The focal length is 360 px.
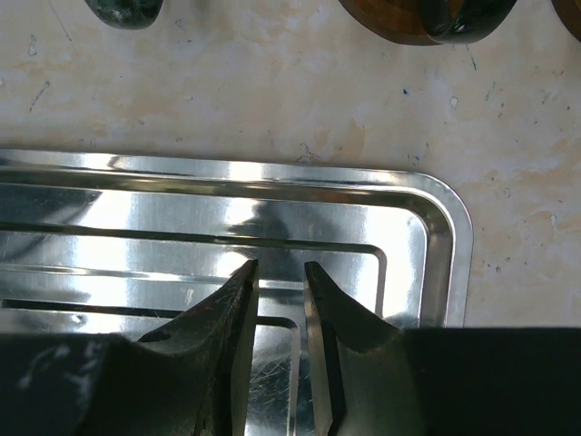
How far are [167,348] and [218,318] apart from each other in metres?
0.02

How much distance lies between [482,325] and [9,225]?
0.877ft

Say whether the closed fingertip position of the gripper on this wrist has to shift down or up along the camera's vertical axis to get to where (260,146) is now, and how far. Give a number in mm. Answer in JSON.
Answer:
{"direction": "up", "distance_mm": 59}

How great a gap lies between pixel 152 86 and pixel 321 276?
0.14 meters

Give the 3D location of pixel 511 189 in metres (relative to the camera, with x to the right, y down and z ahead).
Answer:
(0.119, -0.017, 0.189)

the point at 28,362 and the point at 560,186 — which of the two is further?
the point at 560,186

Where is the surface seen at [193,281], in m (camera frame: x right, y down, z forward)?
(-0.053, 0.033, 0.196)

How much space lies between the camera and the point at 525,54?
18.2 centimetres

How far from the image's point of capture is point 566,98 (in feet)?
0.60

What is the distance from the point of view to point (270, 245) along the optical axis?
0.19 m

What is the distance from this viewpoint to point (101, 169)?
7.12 inches

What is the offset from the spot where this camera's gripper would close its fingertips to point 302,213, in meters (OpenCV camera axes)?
(0.010, -0.024, 0.042)

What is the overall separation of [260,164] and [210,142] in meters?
0.03

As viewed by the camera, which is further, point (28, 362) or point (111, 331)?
point (111, 331)

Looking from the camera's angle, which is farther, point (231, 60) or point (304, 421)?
point (304, 421)

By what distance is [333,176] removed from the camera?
182 mm

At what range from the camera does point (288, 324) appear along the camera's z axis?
19.8 cm

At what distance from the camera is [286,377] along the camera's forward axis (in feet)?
0.66

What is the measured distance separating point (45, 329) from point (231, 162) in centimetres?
14.2

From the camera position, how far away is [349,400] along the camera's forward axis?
0.06 m

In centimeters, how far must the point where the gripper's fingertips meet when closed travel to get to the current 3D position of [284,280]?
4.8

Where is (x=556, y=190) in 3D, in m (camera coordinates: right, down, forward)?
(0.143, -0.016, 0.189)

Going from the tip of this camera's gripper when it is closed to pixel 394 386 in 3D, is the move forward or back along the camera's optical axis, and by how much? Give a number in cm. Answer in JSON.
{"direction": "back", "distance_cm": 10.7}

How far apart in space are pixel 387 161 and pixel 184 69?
117mm

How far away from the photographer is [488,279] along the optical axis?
0.640 feet
